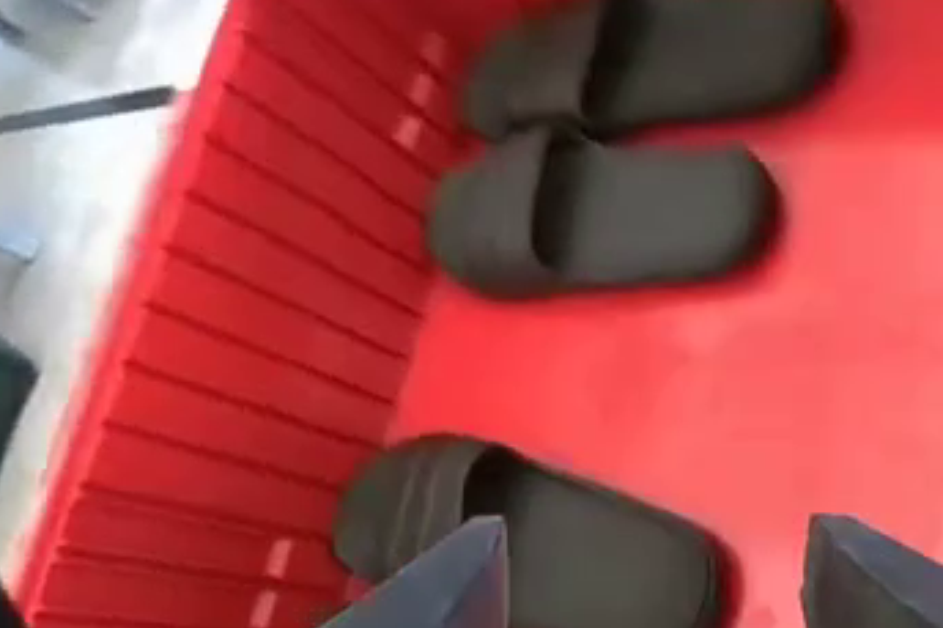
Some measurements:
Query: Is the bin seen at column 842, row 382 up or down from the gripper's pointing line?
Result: Down.
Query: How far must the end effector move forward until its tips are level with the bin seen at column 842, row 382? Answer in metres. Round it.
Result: 0.33 m.
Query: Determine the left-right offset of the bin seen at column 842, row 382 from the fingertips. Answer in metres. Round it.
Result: Right 0.12 m.
